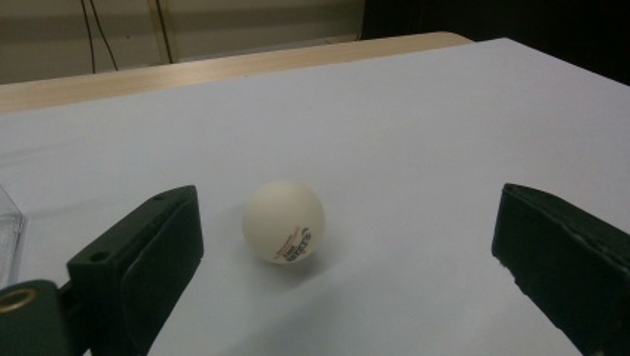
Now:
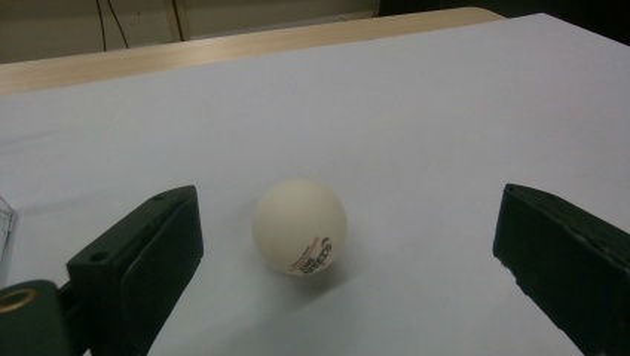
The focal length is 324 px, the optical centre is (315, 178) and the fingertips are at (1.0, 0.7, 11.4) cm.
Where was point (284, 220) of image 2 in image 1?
[270, 214]
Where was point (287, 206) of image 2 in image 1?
[273, 203]
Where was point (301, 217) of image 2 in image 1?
[285, 211]
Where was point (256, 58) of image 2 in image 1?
[244, 78]
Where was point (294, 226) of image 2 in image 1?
[279, 219]
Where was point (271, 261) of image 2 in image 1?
[258, 251]
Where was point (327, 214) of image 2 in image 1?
[310, 210]
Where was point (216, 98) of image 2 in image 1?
[206, 114]
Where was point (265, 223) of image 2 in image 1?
[253, 220]
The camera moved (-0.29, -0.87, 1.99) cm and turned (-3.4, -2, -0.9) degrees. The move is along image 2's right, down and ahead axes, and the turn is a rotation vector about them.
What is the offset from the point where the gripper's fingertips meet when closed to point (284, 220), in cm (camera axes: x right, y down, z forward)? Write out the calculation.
Match in image 1: (270, 214)
Lens distortion: small
With the camera's turn undone = (270, 214) rotated by (3.4, 2, 0.9) degrees = (281, 194)
Parallax in y = 194 - 220 = -26 px
Pixels from centre = 194 - 178 = 16 px
Depth = (focal length * move down - pixels from centre * move ahead) / parallax = (324 * (-0.87) - 16 * 1.99) / (-26) = (-281.88 - 31.84) / (-26) = -313.72 / (-26) = 12.1 cm
Right of the camera = (x - centre x) * depth / focal length = (284 - 315) * 12.1 / 324 = -1.2 cm
Down from the camera = (y - centre y) * depth / focal length = (220 - 178) * 12.1 / 324 = 1.6 cm
From the fingertips = (right, down, depth) - fingertips = (-1.2, 1.6, 12.1) - (1.0, 0.7, 11.4) = (-2.2, 0.9, 0.7) cm
Would closing now pinch that exact spot? maybe
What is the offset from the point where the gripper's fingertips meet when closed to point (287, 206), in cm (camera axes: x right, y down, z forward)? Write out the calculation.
Match in image 1: (273, 203)
Lens distortion: small
With the camera's turn undone = (273, 203) rotated by (3.4, 2, 0.9) degrees = (284, 183)
Parallax in y = 183 - 206 = -23 px
Pixels from centre = 183 - 178 = 5 px
Depth = (focal length * move down - pixels from centre * move ahead) / parallax = (324 * (-0.87) - 5 * 1.99) / (-23) = (-281.88 - 9.95) / (-23) = -291.83 / (-23) = 12.7 cm
Right of the camera = (x - centre x) * depth / focal length = (287 - 315) * 12.7 / 324 = -1.1 cm
Down from the camera = (y - centre y) * depth / focal length = (206 - 178) * 12.7 / 324 = 1.1 cm
From the fingertips = (right, down, depth) - fingertips = (-1.1, 1.1, 12.7) - (1.0, 0.7, 11.4) = (-2.1, 0.4, 1.3) cm
Would closing now pinch that exact spot? maybe
